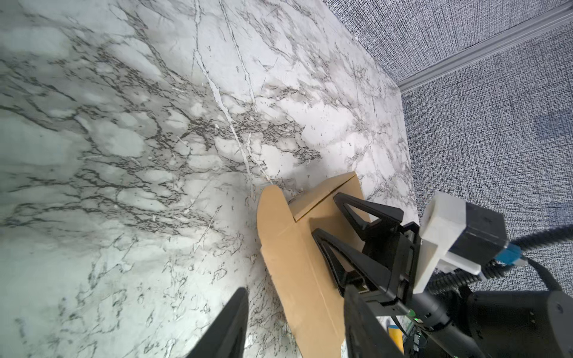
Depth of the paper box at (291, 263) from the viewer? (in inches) 7.5
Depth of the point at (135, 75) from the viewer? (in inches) 6.5
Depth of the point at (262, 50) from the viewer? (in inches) 10.8
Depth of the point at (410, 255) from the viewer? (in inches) 8.2
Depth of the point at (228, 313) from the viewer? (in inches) 2.9
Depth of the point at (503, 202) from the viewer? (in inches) 24.8
